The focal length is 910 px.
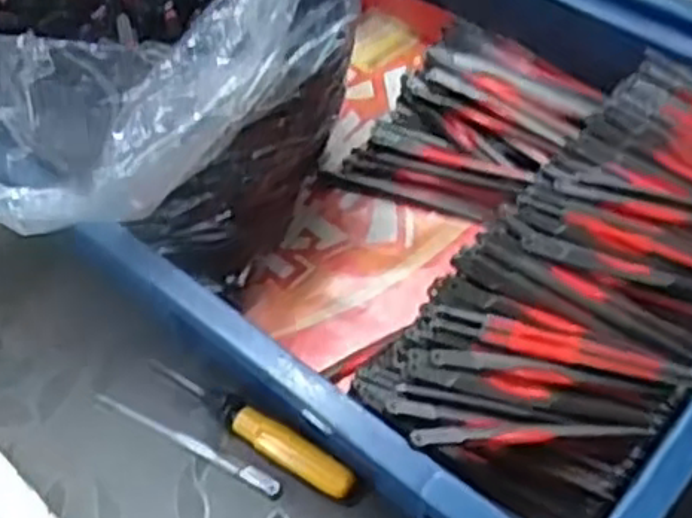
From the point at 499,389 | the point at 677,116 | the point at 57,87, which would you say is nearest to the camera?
the point at 499,389

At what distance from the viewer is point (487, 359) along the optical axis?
37.3 cm

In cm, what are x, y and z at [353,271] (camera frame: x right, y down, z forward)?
(0.4, 0.7, 49.4)

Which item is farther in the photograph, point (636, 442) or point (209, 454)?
point (209, 454)

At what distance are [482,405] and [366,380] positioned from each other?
0.153 feet

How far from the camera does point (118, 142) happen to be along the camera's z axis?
15.14 inches

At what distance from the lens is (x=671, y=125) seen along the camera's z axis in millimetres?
461

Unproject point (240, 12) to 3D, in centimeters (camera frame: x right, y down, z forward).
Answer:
(-4.5, -10.5, 38.7)

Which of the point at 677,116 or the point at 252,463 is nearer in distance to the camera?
the point at 252,463

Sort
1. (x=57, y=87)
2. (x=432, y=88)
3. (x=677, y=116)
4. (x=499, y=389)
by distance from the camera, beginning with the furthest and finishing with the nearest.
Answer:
1. (x=432, y=88)
2. (x=677, y=116)
3. (x=57, y=87)
4. (x=499, y=389)

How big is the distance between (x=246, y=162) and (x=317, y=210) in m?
0.083

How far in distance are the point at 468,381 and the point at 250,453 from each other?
4.56 inches

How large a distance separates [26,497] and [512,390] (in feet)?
0.754

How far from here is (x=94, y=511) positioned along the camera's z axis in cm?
41.6

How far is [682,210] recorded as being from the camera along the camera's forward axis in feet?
1.412

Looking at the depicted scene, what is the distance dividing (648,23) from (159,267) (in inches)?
11.90

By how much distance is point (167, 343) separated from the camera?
18.31 inches

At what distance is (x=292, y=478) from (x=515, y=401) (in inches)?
4.47

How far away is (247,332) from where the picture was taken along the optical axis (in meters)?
0.384

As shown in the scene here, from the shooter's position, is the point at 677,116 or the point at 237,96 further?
the point at 677,116

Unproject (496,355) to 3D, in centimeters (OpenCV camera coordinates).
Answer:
(6.0, 3.9, 37.6)

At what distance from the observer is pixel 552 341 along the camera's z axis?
383 millimetres

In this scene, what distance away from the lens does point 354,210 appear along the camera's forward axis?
522mm
